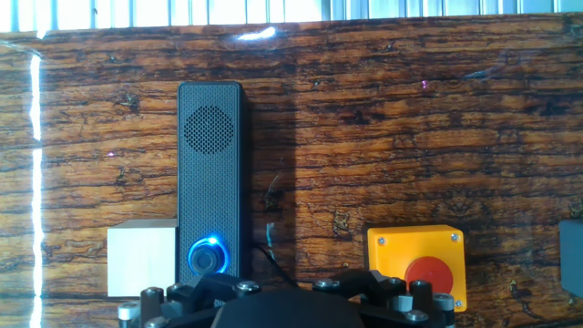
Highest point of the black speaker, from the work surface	6.7 centimetres
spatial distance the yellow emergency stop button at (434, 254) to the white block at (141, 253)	25.9 centimetres
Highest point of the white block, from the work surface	5.9 centimetres
